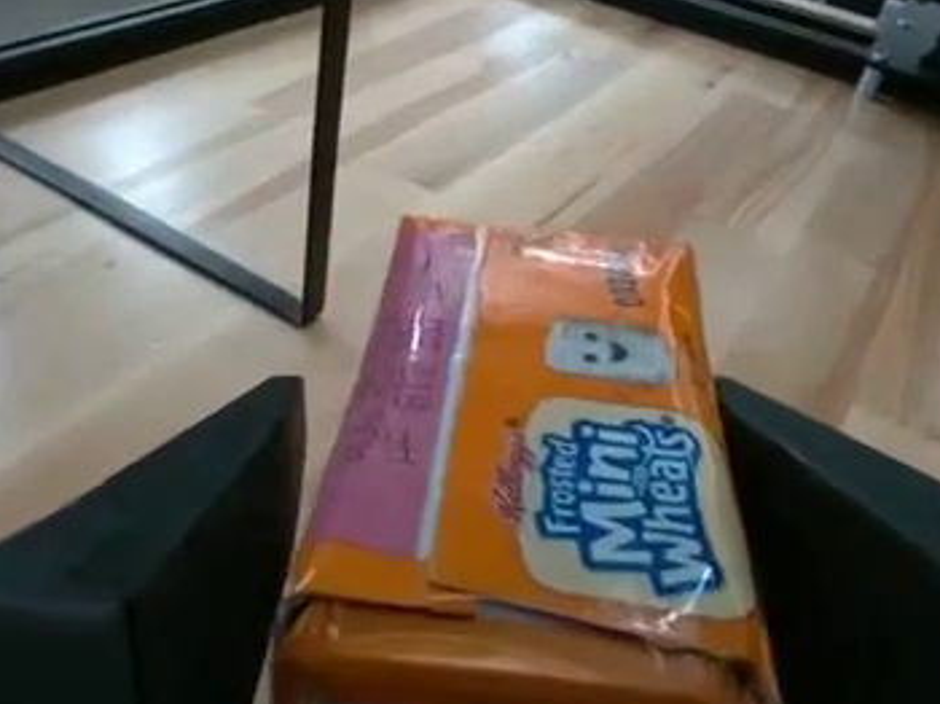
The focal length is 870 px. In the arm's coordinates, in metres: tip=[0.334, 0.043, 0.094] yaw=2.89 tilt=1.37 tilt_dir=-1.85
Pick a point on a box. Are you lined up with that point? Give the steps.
Box: at (538, 503)
Spot straight below the gripper: (510, 420)
Gap right in the picture ≈ -0.002 m
Gap up in the picture ≈ -0.027 m
Picture right, in the arm's axes = (cos(yaw), sin(yaw)) = (cos(2.89), sin(2.89)) = (-0.969, 0.249)
Picture up, in the arm's axes = (-sin(yaw), cos(yaw)) = (-0.249, -0.969)
Move = gap right × picture right + gap up × picture up = -0.002 × (-0.969, 0.249) + (-0.027) × (-0.249, -0.969) = (0.009, 0.026) m
Goal = tip + move = (0.334, 0.043) + (0.009, 0.026) = (0.343, 0.069) m
Distance to move = √(0.009² + 0.026²) = 0.028 m
Lined up (within 0.02 m)? 0.028 ≥ 0.02, so no
